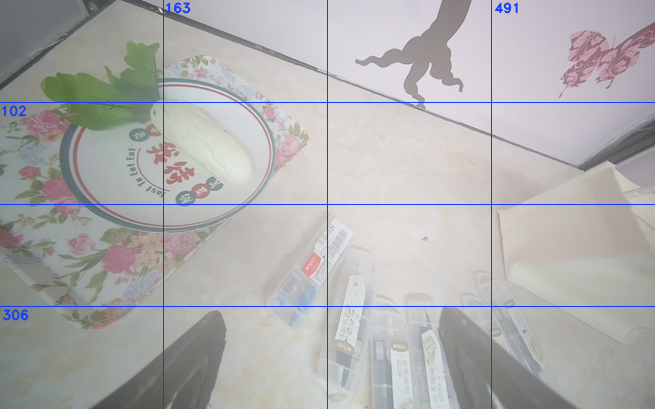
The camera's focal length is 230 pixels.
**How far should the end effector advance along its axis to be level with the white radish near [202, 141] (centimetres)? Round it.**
17 cm

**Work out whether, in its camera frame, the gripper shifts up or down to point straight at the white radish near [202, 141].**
up

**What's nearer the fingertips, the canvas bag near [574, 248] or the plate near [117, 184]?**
the plate

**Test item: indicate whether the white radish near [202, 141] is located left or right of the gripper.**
left

